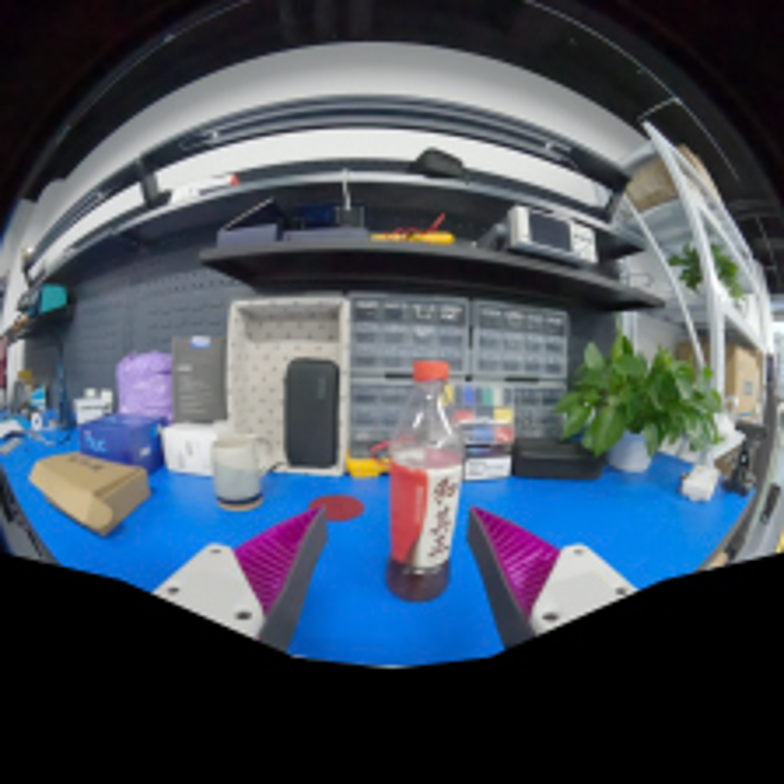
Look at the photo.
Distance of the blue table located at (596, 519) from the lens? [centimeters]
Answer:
Maybe 37.8 cm.
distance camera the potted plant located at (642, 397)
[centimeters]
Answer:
Roughly 48.8 cm.
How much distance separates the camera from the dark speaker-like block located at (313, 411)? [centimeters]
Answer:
I'd estimate 57.8 cm.
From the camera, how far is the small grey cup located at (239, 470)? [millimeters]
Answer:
About 390 mm.
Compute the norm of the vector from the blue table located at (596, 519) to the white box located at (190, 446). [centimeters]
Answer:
Roughly 74.7 cm in a straight line.
